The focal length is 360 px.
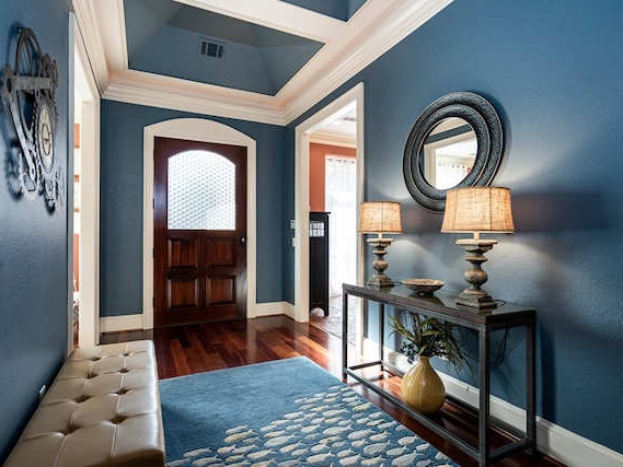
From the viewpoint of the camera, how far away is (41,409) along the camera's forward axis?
1.35 meters

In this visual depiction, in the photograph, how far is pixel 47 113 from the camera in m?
1.61

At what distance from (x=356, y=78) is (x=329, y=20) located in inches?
24.0

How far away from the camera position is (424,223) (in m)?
2.50

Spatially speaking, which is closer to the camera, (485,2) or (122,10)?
(485,2)

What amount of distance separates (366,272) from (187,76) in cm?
283

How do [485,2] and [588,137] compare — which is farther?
[485,2]

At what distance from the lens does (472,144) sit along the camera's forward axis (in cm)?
217

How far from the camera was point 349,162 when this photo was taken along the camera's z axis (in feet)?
19.8

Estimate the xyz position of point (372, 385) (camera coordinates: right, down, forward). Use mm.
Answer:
(403, 1005, 2369)

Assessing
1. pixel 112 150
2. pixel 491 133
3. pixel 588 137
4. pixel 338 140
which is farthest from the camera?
pixel 338 140

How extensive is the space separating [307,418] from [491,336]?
1144 mm

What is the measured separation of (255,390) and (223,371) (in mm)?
436

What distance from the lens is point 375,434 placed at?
1881 millimetres

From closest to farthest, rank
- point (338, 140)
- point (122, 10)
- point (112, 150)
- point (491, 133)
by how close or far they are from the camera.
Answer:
point (491, 133) → point (122, 10) → point (112, 150) → point (338, 140)

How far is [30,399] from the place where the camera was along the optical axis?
4.72ft

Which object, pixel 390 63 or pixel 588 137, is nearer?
pixel 588 137

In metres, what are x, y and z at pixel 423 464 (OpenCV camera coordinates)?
(0.51, 1.06, 1.65)

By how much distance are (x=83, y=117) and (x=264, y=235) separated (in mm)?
2301

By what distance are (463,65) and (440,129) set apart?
0.39 meters

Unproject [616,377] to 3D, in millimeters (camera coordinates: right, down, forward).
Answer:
(1276, 605, 1528)

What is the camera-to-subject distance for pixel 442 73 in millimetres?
2366

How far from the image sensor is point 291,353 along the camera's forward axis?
315 centimetres
